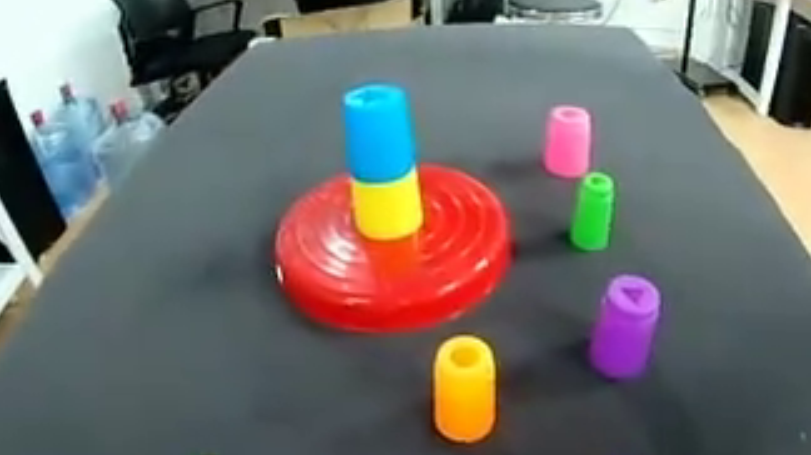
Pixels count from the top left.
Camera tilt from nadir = 54°
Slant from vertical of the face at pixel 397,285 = 85°
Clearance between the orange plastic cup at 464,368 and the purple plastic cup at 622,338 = 0.068 meters
